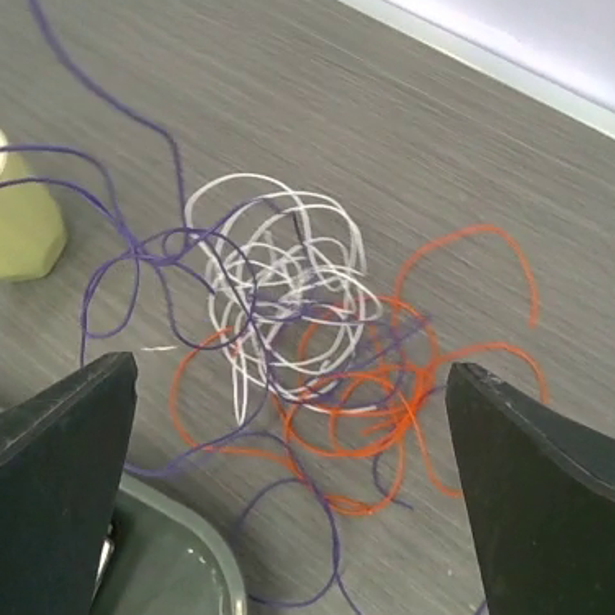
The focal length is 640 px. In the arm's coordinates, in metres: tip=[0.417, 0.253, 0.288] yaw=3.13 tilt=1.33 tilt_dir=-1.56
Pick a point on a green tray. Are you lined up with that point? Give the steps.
Green tray: pixel (169, 610)
Going straight down, the gripper lands at: (341, 522)
Error right in the image ≈ -0.102 m
Error up in the image ≈ -0.050 m
Image right, in the arm's axes = (cos(yaw), sin(yaw)) = (cos(3.13), sin(3.13)) = (-1.000, 0.012)
Image up, in the arm's axes = (-sin(yaw), cos(yaw)) = (-0.012, -1.000)
Move = error right × image right + error up × image up = -0.102 × (-1.000, 0.012) + (-0.050) × (-0.012, -1.000) = (0.103, 0.049) m
New position = tip + move = (0.417, 0.253) + (0.103, 0.049) = (0.520, 0.302) m
Length of the move = √(0.103² + 0.049²) = 0.114 m
Lined up (within 0.02 m)? 0.114 ≥ 0.02, so no
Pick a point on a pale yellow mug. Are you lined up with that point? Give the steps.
Pale yellow mug: pixel (5, 233)
Going straight down, the gripper lands at: (341, 522)
Error right in the image ≈ -0.208 m
Error up in the image ≈ 0.169 m
Image right, in the arm's axes = (cos(yaw), sin(yaw)) = (cos(3.13), sin(3.13)) = (-1.000, 0.012)
Image up, in the arm's axes = (-sin(yaw), cos(yaw)) = (-0.012, -1.000)
Move = error right × image right + error up × image up = -0.208 × (-1.000, 0.012) + 0.169 × (-0.012, -1.000) = (0.206, -0.171) m
New position = tip + move = (0.417, 0.253) + (0.206, -0.171) = (0.623, 0.082) m
Length of the move = √(0.206² + (-0.171)²) = 0.268 m
Lined up (within 0.02 m)? 0.268 ≥ 0.02, so no
